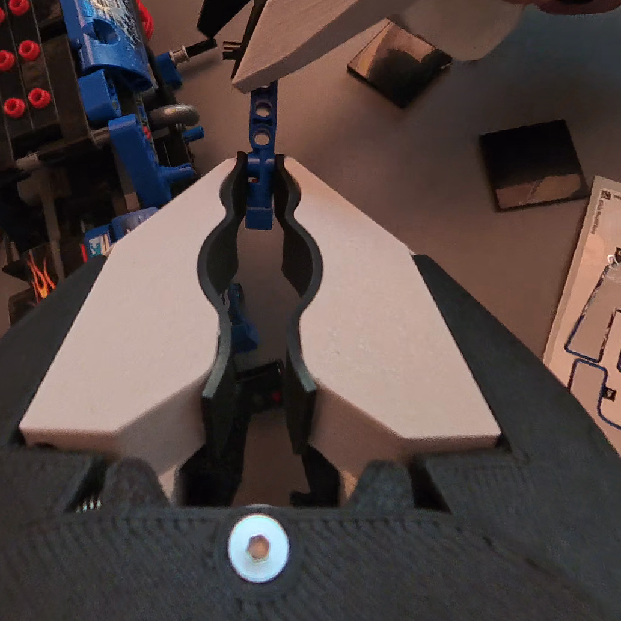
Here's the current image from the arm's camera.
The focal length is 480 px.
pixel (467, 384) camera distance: 7.7 centimetres
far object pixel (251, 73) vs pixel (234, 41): pixel (234, 41)
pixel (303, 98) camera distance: 20.2 centimetres
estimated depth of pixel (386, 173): 19.6 centimetres
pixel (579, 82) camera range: 19.1 centimetres
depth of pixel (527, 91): 19.2 centimetres
